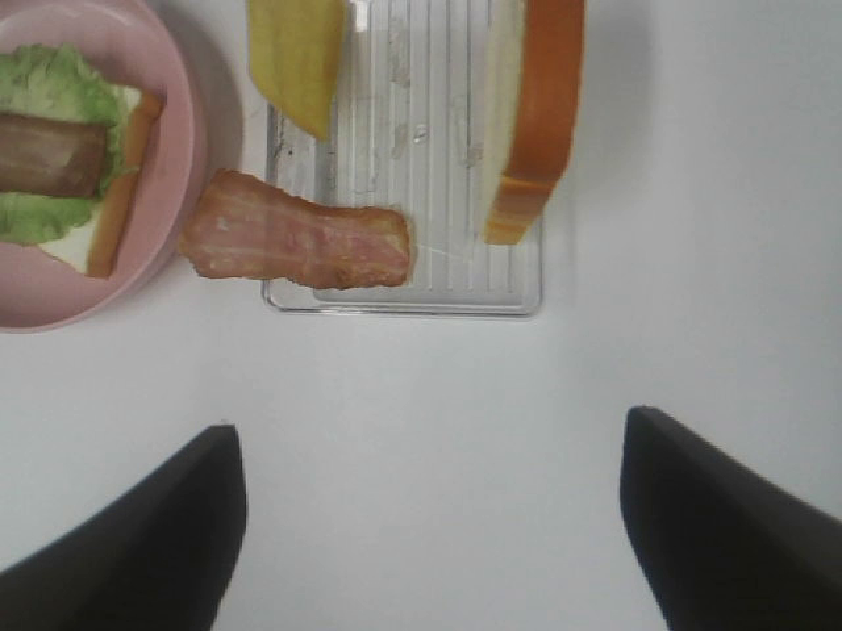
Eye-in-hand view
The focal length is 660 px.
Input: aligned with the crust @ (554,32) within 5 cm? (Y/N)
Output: N
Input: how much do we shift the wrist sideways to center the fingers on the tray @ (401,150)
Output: 0.5 cm left
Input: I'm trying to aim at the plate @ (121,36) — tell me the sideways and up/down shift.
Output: 16.2 cm left, then 7.3 cm up
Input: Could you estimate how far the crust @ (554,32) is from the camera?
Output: about 21.4 cm
